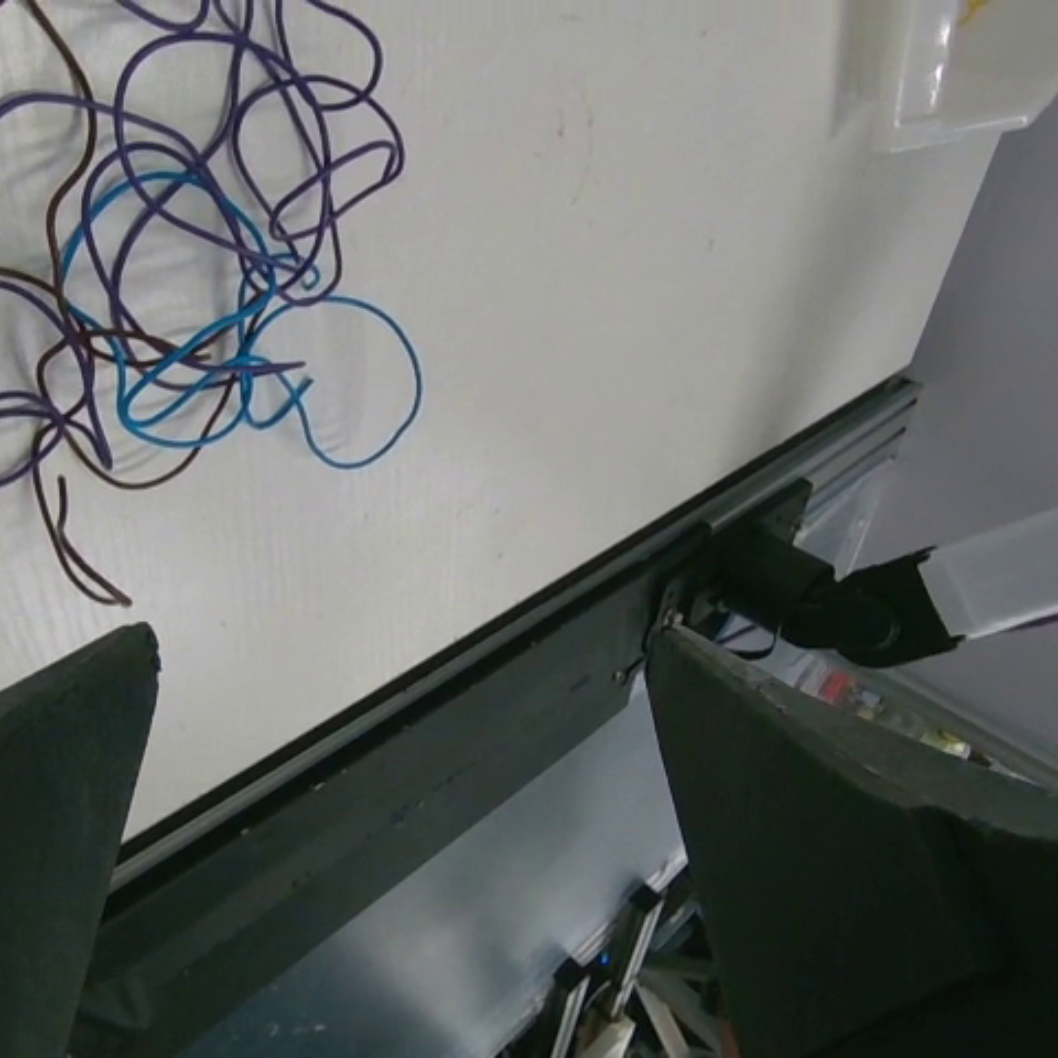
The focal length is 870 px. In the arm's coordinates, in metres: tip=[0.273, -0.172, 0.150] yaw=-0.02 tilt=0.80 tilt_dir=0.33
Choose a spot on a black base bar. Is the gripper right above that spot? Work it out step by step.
Black base bar: pixel (536, 684)
Going straight down, the gripper lands at: (59, 395)
Error right in the image ~ 0.225 m
Error up in the image ~ -0.266 m
Image right, in the arm's axes = (cos(yaw), sin(yaw)) = (cos(-0.02), sin(-0.02)) = (1.000, -0.020)
Image up, in the arm's axes = (-sin(yaw), cos(yaw)) = (0.020, 1.000)
Move = error right * image right + error up * image up = 0.225 * (1.000, -0.020) + (-0.266) * (0.020, 1.000) = (0.220, -0.271) m
Goal = tip + move = (0.273, -0.172) + (0.220, -0.271) = (0.493, -0.443) m
Distance to move = sqrt(0.220**2 + (-0.271)**2) = 0.349 m
Lined up (within 0.02 m)? 0.349 >= 0.02, so no
